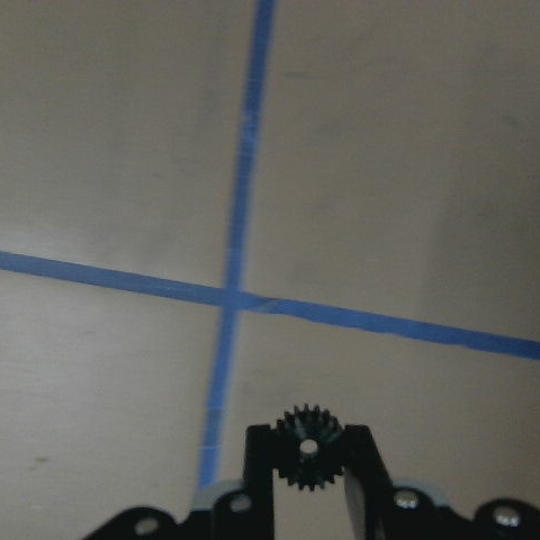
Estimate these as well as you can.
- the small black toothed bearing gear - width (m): 0.019
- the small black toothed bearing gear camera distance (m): 0.148
